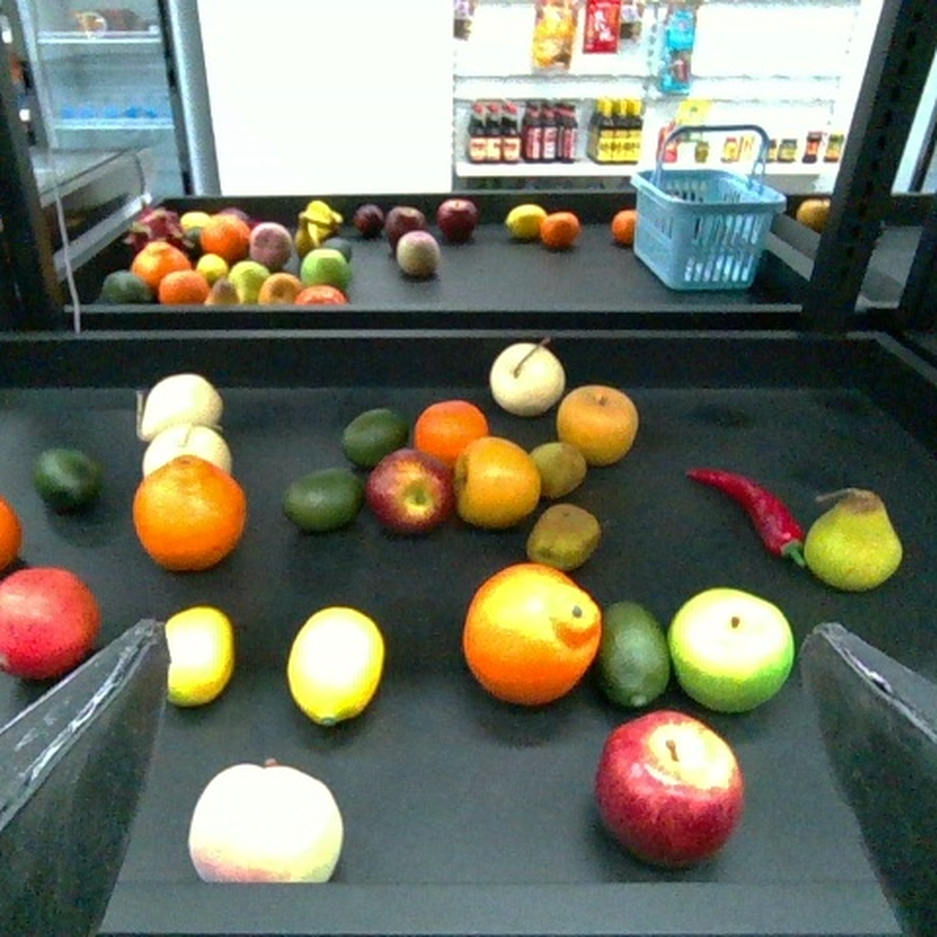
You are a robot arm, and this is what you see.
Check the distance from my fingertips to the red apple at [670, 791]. 0.389 metres
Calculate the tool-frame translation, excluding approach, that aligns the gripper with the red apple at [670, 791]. 0.134 metres to the right / 0.298 metres down
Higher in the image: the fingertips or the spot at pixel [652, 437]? the spot at pixel [652, 437]
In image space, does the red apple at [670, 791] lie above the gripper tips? no
